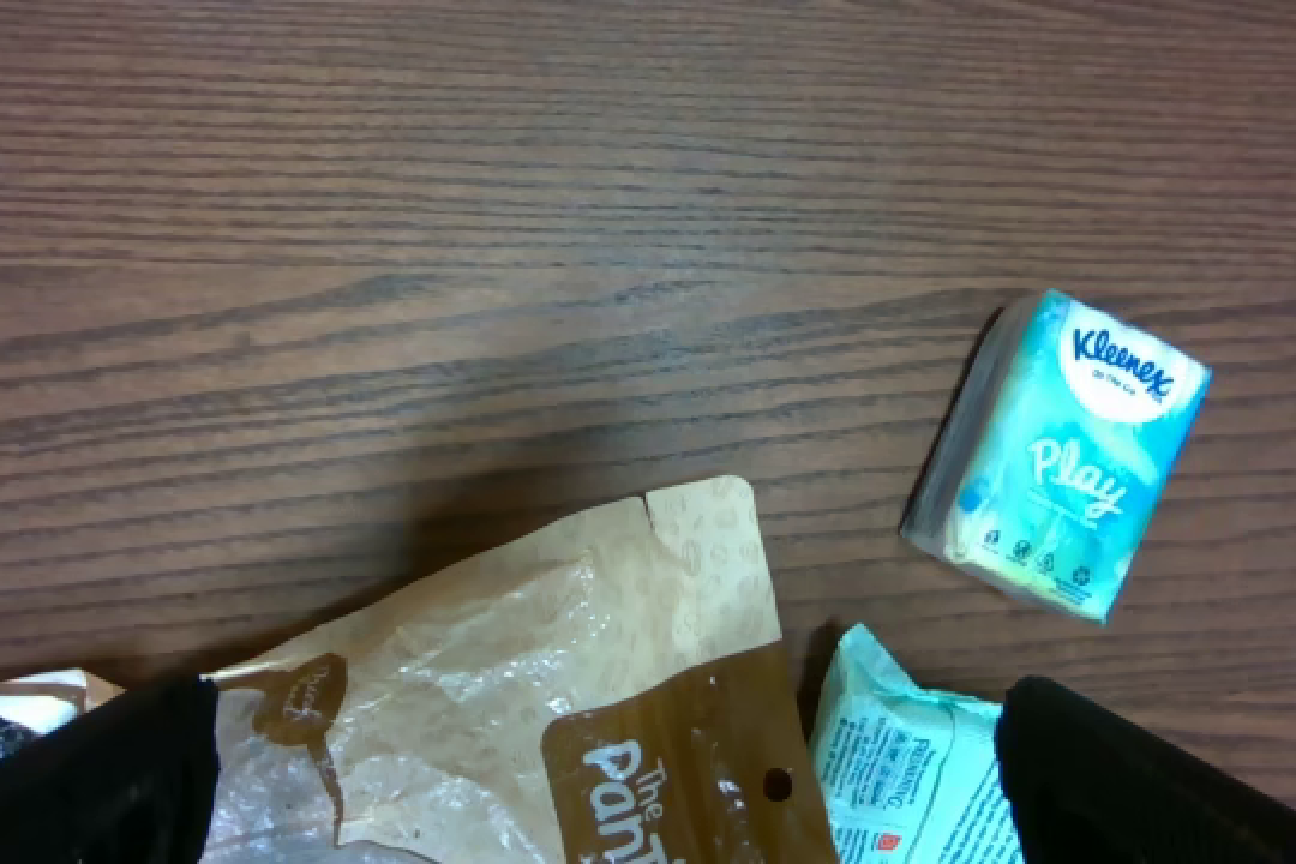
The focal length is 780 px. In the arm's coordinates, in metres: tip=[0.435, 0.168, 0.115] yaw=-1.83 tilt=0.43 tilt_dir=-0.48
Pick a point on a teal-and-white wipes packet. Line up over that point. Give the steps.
Teal-and-white wipes packet: pixel (1083, 394)
Where the gripper would land: (589, 577)
Error right in the picture ≈ 0.124 m
Error up in the picture ≈ 0.043 m
Picture right, in the arm's axes = (cos(yaw), sin(yaw)) = (cos(-1.83), sin(-1.83)) = (-0.256, -0.967)
Picture up, in the arm's axes = (-sin(yaw), cos(yaw)) = (0.967, -0.256)
Move = error right · picture right + error up · picture up = 0.124 · (-0.256, -0.967) + 0.043 · (0.967, -0.256) = (0.010, -0.131) m
Goal = tip + move = (0.435, 0.168) + (0.010, -0.131) = (0.445, 0.037) m
Distance to move = √(0.010² + (-0.131)²) = 0.131 m
Lined up already (within 0.02 m)? 0.131 ≥ 0.02, so no
